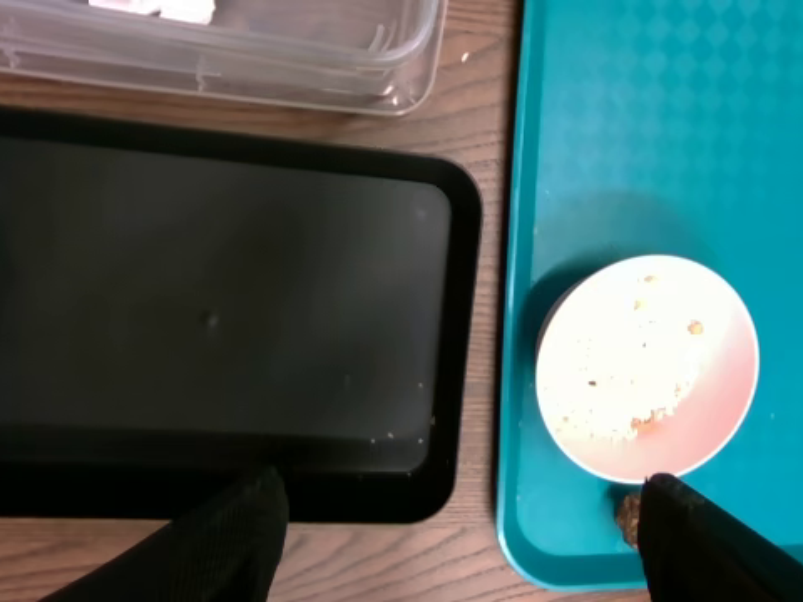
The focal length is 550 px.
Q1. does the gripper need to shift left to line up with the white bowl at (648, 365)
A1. nope

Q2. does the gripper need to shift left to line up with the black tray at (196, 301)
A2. yep

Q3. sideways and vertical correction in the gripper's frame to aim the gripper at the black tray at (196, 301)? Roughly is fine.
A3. left 14 cm / down 5 cm

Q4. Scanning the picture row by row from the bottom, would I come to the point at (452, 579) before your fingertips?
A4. yep

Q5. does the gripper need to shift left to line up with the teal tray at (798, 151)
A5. nope

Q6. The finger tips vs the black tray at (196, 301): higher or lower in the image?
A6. lower

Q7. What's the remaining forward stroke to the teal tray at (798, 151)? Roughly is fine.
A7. approx. 26 cm

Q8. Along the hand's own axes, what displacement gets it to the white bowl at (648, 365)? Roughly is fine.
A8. right 10 cm / down 10 cm / forward 19 cm

